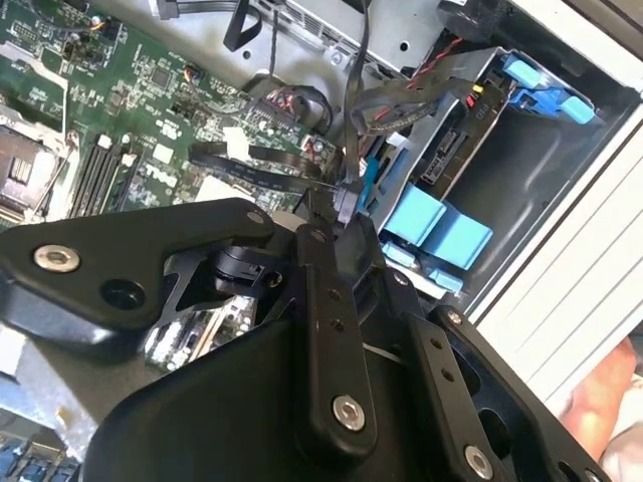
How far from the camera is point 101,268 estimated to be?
2.80 inches

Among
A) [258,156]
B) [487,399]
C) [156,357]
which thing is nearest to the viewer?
[487,399]

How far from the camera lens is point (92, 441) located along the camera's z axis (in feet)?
0.172

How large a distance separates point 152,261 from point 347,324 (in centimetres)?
4.2

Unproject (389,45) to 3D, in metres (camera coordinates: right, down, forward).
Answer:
(0.039, -0.111, 0.226)

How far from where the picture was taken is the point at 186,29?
29.6 centimetres

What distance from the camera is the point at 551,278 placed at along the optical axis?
403mm

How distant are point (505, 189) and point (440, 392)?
0.654ft

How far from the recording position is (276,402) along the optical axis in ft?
0.223

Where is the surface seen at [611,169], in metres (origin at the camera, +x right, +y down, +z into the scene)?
(0.269, -0.066, 0.363)

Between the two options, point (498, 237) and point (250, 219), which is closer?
point (250, 219)

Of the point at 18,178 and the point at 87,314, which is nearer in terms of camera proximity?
the point at 87,314

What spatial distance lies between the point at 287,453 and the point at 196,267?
0.055 metres

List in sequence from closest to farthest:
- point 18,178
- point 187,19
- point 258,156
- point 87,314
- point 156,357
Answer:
point 87,314
point 258,156
point 187,19
point 18,178
point 156,357

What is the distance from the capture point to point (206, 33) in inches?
11.73

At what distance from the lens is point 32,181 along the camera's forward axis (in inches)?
12.66

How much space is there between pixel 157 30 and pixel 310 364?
31.2 centimetres

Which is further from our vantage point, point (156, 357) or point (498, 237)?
point (156, 357)

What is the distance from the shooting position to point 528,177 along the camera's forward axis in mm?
230

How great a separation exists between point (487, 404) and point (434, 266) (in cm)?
12.9

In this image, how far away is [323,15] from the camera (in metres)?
0.218

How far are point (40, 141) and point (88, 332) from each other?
31.8 centimetres

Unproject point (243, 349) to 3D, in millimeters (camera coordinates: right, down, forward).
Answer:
(-15, 21, 75)
